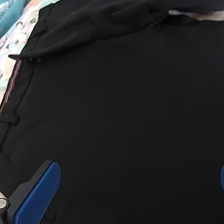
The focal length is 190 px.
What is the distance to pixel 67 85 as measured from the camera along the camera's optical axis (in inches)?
8.71

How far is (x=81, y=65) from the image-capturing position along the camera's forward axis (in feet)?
0.72

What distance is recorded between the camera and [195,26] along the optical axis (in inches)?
6.88

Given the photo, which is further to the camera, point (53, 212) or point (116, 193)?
point (53, 212)

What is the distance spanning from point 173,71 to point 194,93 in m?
0.03

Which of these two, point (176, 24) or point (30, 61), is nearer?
point (176, 24)

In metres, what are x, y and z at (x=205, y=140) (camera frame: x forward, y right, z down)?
(0.134, 0.071, 0.022)

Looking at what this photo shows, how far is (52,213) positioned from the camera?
176 millimetres

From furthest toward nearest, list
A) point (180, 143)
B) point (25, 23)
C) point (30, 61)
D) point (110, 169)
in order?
point (25, 23)
point (30, 61)
point (110, 169)
point (180, 143)

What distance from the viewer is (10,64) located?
35.8 cm

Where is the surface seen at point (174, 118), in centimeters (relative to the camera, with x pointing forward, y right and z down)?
(15.1, 5.1, 0.6)

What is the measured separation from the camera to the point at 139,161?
153mm

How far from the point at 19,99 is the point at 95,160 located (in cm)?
16.4

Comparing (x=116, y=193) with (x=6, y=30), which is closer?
(x=116, y=193)

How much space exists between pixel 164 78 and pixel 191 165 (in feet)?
0.26

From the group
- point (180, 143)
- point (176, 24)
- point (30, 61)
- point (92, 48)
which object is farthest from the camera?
point (30, 61)

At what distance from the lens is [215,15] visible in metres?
0.18

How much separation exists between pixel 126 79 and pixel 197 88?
0.224ft

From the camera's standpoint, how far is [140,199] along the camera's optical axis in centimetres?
14.2

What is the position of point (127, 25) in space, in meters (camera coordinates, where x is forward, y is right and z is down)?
(0.205, 0.016, -0.099)

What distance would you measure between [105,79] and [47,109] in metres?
0.08

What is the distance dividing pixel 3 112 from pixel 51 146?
134 millimetres

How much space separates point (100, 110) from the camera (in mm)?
187
